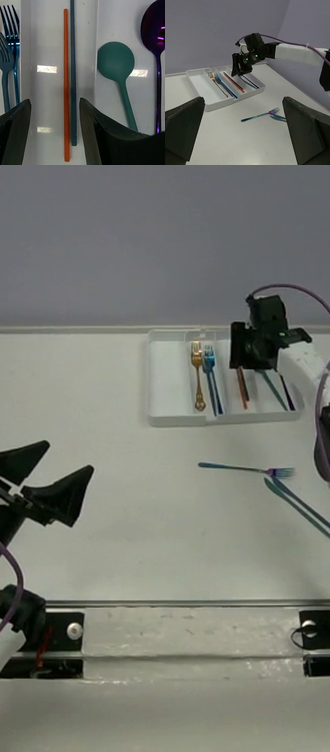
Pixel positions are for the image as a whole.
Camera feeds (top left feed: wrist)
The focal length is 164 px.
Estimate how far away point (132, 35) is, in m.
0.176
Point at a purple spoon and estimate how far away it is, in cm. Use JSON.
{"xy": [159, 34], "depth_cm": 16.1}
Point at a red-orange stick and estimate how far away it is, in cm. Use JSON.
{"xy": [66, 83], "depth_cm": 19.3}
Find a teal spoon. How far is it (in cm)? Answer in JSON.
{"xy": [118, 69], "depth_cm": 17.6}
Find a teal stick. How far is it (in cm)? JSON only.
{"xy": [72, 67], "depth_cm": 18.9}
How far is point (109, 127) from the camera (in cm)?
8.2
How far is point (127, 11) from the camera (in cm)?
17.3
